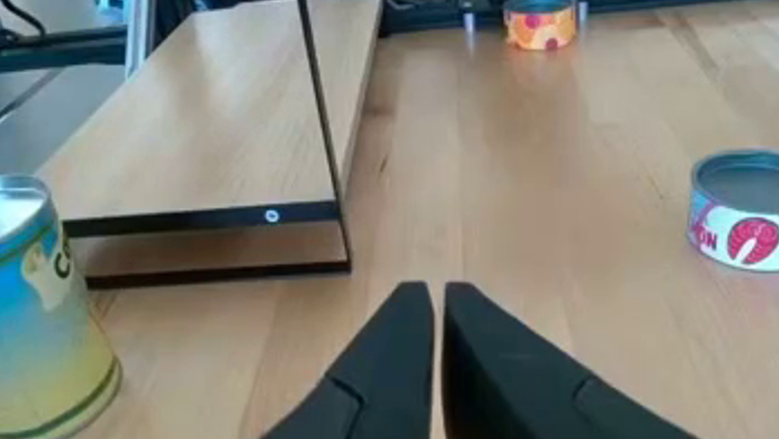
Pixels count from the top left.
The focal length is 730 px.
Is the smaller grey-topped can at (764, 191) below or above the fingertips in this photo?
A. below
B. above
B
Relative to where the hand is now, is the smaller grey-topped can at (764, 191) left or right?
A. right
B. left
A
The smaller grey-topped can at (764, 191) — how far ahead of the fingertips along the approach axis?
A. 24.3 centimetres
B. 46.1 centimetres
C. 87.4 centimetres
A
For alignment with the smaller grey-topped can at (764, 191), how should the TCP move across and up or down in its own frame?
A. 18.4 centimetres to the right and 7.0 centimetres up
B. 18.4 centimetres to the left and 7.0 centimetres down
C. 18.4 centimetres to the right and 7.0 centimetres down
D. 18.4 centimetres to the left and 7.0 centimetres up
C
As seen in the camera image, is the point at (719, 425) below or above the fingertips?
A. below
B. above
A
